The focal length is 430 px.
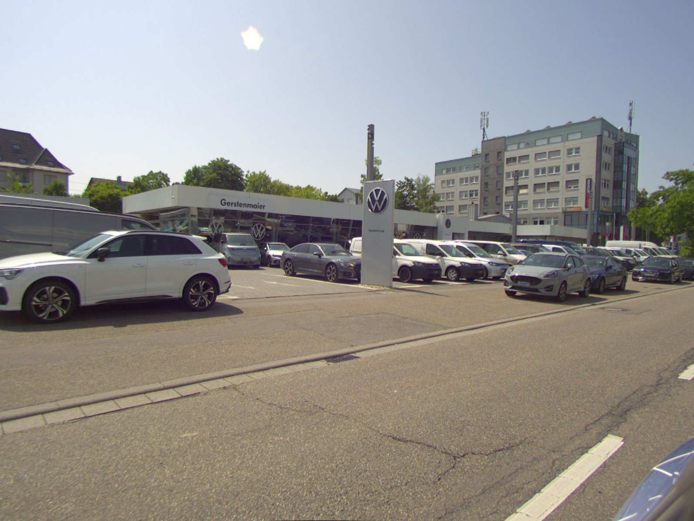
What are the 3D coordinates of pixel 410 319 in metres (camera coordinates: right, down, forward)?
(1.33, 1.22, 9.35)

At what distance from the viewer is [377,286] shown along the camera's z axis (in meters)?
15.4

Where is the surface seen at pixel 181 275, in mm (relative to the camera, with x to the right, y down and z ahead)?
(-3330, 286, 8498)

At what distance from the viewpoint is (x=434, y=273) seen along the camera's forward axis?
715 inches

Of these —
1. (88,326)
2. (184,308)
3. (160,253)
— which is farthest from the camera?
(184,308)

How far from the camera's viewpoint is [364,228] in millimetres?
16091

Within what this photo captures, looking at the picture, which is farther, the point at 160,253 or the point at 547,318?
the point at 547,318

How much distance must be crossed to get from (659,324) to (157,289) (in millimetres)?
10741

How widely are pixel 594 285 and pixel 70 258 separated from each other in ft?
57.7

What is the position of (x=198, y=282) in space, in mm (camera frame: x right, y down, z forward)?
(-3085, 441, 8736)

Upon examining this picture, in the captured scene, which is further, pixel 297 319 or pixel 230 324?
pixel 297 319

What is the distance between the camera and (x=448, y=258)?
1986 centimetres

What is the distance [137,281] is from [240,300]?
9.87 feet

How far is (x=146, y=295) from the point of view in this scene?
8007 millimetres

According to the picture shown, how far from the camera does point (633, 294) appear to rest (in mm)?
17537

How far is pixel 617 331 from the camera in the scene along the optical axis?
8.95 metres

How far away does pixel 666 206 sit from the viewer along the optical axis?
132 ft

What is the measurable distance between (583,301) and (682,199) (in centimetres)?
3160

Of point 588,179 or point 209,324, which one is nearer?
point 209,324

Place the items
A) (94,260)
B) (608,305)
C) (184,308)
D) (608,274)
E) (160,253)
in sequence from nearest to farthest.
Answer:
1. (94,260)
2. (160,253)
3. (184,308)
4. (608,305)
5. (608,274)

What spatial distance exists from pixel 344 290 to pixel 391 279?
552 cm

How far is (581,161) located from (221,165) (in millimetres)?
64508

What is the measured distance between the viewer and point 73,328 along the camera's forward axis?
6.65 metres
